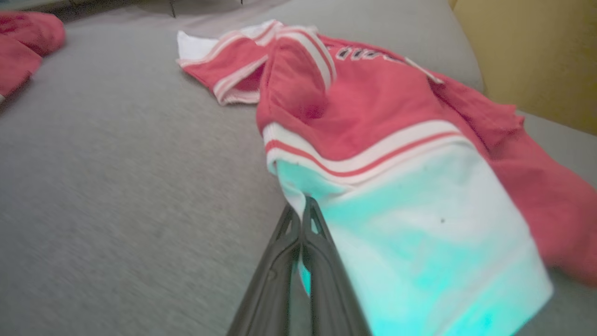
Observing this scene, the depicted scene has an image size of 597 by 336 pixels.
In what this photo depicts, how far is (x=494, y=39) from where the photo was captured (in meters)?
0.501

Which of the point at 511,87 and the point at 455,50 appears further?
the point at 455,50

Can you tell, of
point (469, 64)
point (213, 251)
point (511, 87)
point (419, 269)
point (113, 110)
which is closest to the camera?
point (419, 269)

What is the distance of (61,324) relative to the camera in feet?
0.313

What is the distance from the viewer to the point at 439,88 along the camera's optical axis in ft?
0.530

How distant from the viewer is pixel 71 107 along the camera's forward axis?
18.9 cm

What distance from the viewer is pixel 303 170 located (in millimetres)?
102

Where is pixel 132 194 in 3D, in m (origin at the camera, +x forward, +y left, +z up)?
(0.135, 0.099, -0.005)

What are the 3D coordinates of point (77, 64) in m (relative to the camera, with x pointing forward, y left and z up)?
(0.246, 0.249, 0.138)

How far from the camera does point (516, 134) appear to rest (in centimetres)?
14.4

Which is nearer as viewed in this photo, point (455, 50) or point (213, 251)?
point (213, 251)

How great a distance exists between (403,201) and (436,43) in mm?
528

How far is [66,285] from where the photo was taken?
10.4 centimetres

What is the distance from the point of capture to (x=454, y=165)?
104 mm

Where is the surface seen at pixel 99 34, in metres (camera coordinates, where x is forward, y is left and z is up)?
(0.324, 0.295, 0.226)

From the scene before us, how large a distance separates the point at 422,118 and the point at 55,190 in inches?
8.61

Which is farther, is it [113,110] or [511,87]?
[511,87]

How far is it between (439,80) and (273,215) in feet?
0.483

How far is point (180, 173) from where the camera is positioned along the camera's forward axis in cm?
14.6

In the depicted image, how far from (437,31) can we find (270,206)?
641mm

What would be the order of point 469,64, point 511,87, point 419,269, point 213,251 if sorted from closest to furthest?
1. point 419,269
2. point 213,251
3. point 511,87
4. point 469,64

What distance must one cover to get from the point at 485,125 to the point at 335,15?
0.507 meters

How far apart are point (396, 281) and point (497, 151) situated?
0.122m
